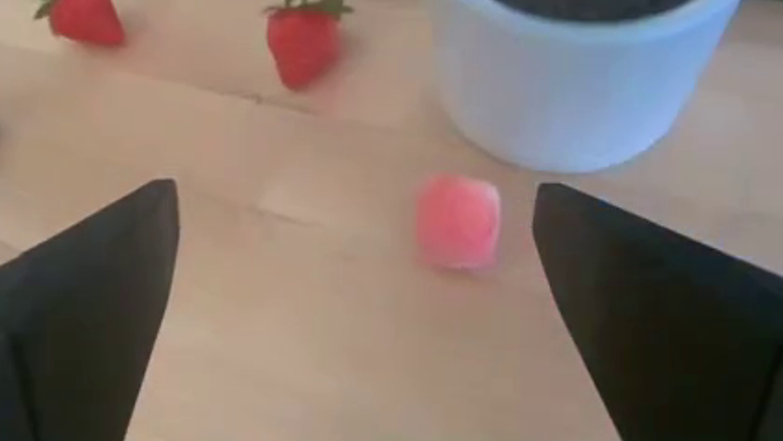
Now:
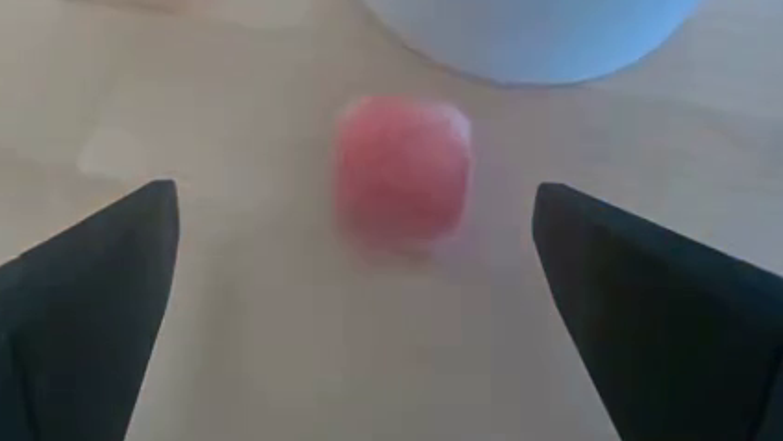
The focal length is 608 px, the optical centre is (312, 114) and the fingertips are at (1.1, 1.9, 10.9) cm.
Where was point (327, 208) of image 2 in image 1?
[409, 246]
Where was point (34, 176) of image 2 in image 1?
[231, 211]
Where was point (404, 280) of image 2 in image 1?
[456, 295]
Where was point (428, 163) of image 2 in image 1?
[471, 219]
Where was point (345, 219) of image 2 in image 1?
[420, 254]
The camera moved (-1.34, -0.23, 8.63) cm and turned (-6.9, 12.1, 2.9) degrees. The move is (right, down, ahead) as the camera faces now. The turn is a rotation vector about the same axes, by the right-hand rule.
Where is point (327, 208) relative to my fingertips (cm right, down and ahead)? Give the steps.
Same point in image 1: (409, 246)
Lens distortion: small
With the camera's turn undone = (409, 246) rotated by (6.9, -12.1, -2.9) degrees = (284, 168)
Parallax in x = 284 − 327 = -43 px
Pixels from centre = 284 − 312 = -28 px
Depth = (focal length × move right − pixels from centre × move ahead) / parallax = (608 × (-1.34) − (-28) × 8.63) / (-43) = (-814.72 − (-241.64)) / (-43) = -573.08 / (-43) = 13.3 cm
Right of the camera = (x − centre x) × depth / focal length = (327 − 312) × 13.3 / 608 = 0.3 cm
Down from the camera = (y − centre y) × depth / focal length = (208 − 114) × 13.3 / 608 = 2.1 cm
From the fingertips = (right, down, depth) − fingertips = (0.3, 2.1, 13.3) − (1.1, 1.9, 10.9) = (-0.8, 0.2, 2.4) cm
Between the fingers? no
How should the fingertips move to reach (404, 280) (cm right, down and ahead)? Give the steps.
Same point in image 1: (456, 295)
Lens distortion: small
With the camera's turn undone = (456, 295) rotated by (6.9, -12.1, -2.9) degrees = (329, 210)
Parallax in x = 329 − 404 = -75 px
Pixels from centre = 329 − 312 = 17 px
Depth = (focal length × move right − pixels from centre × move ahead) / parallax = (608 × (-1.34) − 17 × 8.63) / (-75) = (-814.72 − 146.71) / (-75) = -961.43 / (-75) = 12.8 cm
Right of the camera = (x − centre x) × depth / focal length = (404 − 312) × 12.8 / 608 = 1.9 cm
Down from the camera = (y − centre y) × depth / focal length = (280 − 114) × 12.8 / 608 = 3.5 cm
From the fingertips = (right, down, depth) − fingertips = (1.9, 3.5, 12.8) − (1.1, 1.9, 10.9) = (0.8, 1.6, 1.9) cm
Between the fingers? no
